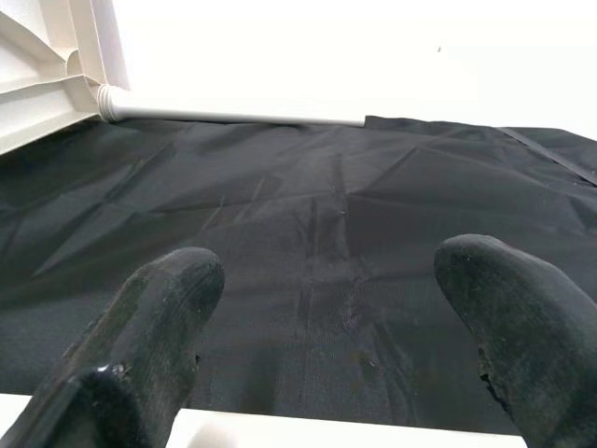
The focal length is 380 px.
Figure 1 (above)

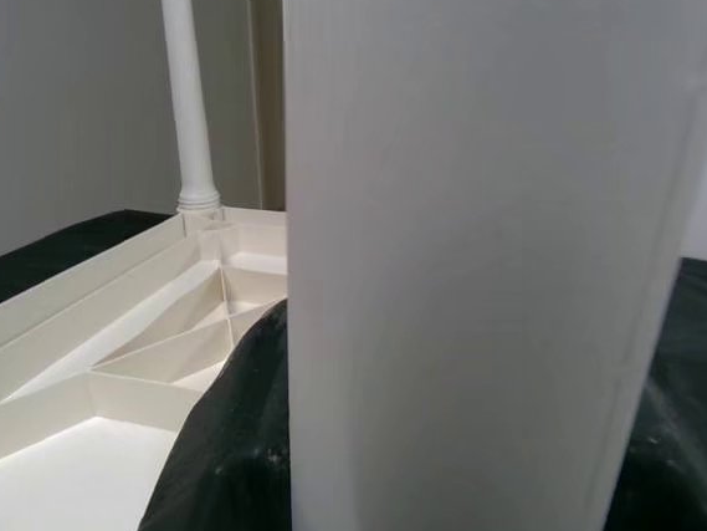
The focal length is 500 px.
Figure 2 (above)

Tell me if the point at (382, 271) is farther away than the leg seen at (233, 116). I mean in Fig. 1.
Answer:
no
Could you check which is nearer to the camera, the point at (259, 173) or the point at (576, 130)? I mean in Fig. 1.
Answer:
the point at (259, 173)
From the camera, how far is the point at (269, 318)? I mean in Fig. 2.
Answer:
8.2 cm
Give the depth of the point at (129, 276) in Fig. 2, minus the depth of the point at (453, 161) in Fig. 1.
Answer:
6.6 cm
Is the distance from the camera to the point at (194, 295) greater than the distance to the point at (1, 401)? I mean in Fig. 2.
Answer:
yes
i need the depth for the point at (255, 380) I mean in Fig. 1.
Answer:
14.9 cm
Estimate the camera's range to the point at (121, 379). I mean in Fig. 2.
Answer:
31.5 cm
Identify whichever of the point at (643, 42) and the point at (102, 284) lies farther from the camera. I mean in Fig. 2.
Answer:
the point at (102, 284)
